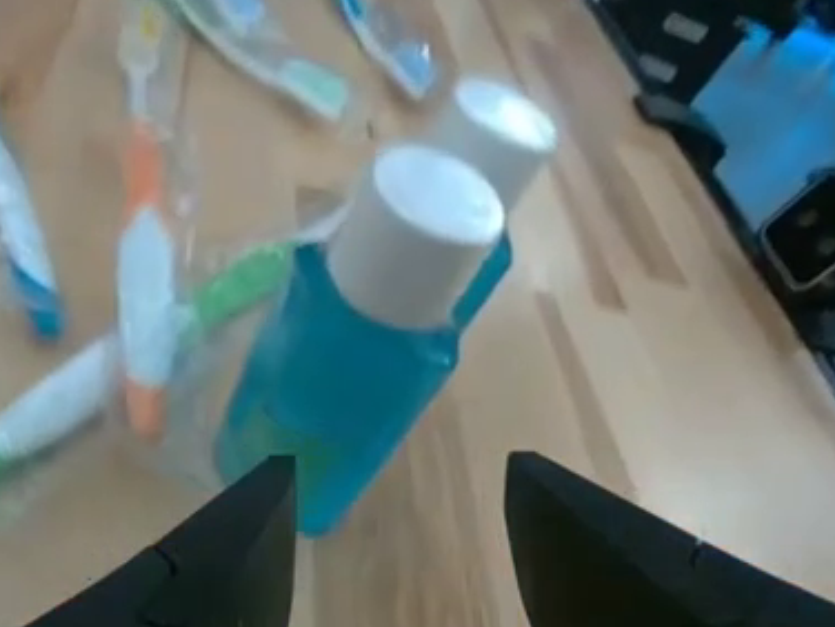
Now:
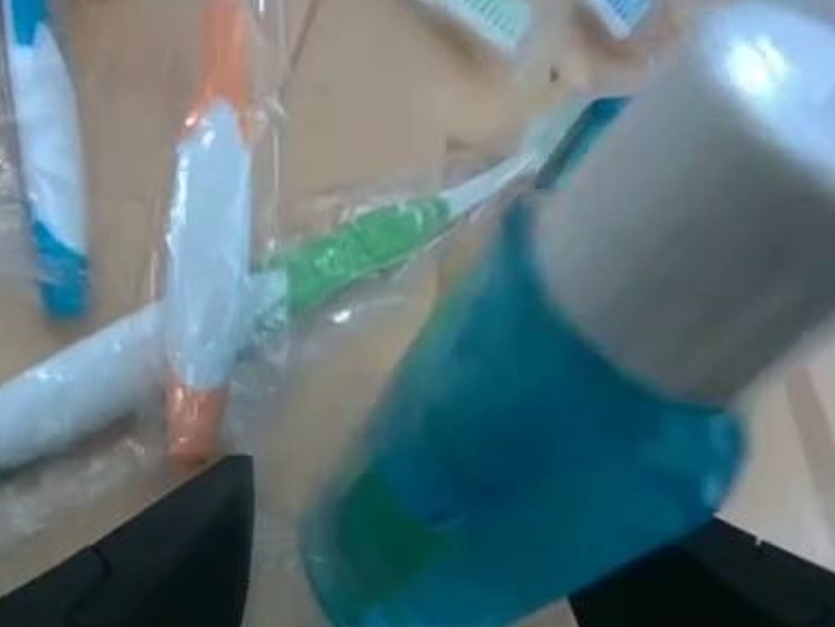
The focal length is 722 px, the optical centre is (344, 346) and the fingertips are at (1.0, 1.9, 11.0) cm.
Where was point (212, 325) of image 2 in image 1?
[153, 345]
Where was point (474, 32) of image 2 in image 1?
[307, 105]
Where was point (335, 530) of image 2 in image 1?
[238, 445]
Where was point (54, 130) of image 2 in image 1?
[18, 209]
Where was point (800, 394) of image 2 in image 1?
[561, 344]
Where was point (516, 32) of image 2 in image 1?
[338, 103]
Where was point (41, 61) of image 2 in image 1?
out of view
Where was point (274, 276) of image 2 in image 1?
[187, 309]
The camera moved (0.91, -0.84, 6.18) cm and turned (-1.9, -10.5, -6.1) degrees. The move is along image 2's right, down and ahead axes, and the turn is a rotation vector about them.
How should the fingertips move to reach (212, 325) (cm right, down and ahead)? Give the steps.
Match in image 1: (153, 345)
Lens distortion: small
Without the rotation = (153, 345) rotated by (1.9, 10.5, 6.1) degrees = (292, 309)
Parallax in x = 292 - 212 = 80 px
Pixels from centre = 292 - 344 = -52 px
Depth = (focal length · move right - pixels from centre · move ahead) / parallax = (722 · 0.91 - (-52) · 6.18) / 80 = (657.02 - (-321.36)) / 80 = 978.38 / 80 = 12.2 cm
Right of the camera = (x - centre x) · depth / focal length = (212 - 344) · 12.2 / 722 = -2.2 cm
Down from the camera = (y - centre y) · depth / focal length = (325 - 346) · 12.2 / 722 = -0.4 cm
Offset = (right, down, depth) - fingertips = (-2.2, -0.4, 12.2) - (1.0, 1.9, 11.0) = (-3.2, -2.3, 1.2) cm
Between the fingers? no
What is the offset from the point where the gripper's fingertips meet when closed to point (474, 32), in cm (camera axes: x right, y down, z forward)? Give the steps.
Match in image 1: (307, 105)
Lens distortion: small
Without the rotation = (307, 105) rotated by (1.9, 10.5, 6.1) degrees = (468, 80)
Parallax in y = 80 - 32 = 48 px
Pixels from centre = 80 - 346 = -266 px
Depth = (focal length · move down - pixels from centre · move ahead) / parallax = (722 · (-0.84) - (-266) · 6.18) / 48 = (-606.48 - (-1643.88)) / 48 = 1037.4 / 48 = 21.6 cm
Right of the camera = (x - centre x) · depth / focal length = (474 - 344) · 21.6 / 722 = 3.9 cm
Down from the camera = (y - centre y) · depth / focal length = (32 - 346) · 21.6 / 722 = -9.4 cm
Offset = (right, down, depth) - fingertips = (3.9, -9.4, 21.6) - (1.0, 1.9, 11.0) = (2.9, -11.3, 10.6) cm
Between the fingers? no
